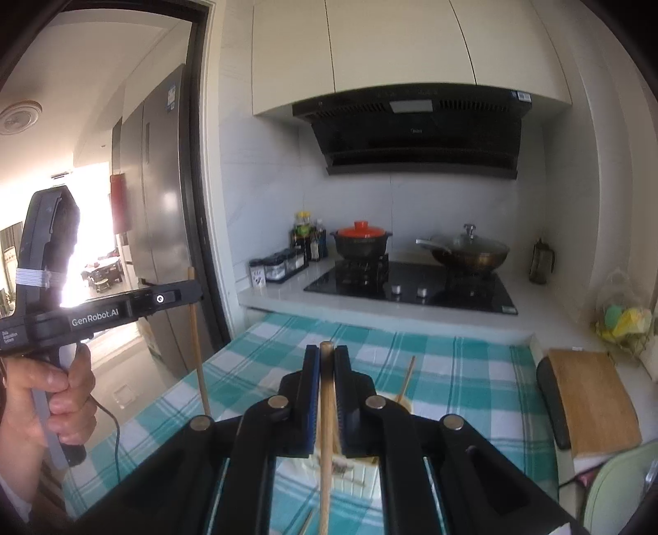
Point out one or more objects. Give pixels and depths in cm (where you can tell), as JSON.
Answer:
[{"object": "wooden cutting board", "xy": [592, 395]}, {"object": "fridge", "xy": [161, 214], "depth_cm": 95.9}, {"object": "pale green plate", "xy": [617, 486]}]

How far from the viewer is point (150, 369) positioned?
175.6 cm

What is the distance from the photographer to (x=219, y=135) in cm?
74.3

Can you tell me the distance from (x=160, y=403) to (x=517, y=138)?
4.697ft

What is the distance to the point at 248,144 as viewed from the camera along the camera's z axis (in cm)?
88.2

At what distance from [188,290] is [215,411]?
41.2cm

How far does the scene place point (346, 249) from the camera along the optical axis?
96.0 cm

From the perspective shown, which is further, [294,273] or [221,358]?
[294,273]

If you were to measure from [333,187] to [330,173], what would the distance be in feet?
0.34

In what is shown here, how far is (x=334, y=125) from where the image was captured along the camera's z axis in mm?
914

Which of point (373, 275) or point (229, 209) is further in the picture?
point (373, 275)

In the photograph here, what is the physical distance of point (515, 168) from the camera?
74.3 cm

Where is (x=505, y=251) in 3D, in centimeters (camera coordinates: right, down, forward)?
(60.9, -11.2, 69.2)

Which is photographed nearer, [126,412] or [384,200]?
[384,200]

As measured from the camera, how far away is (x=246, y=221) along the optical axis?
0.95 metres

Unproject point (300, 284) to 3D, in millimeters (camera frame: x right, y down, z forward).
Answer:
(-97, -3, 989)

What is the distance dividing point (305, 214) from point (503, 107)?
3.403 ft

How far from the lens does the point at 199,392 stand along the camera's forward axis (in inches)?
20.12
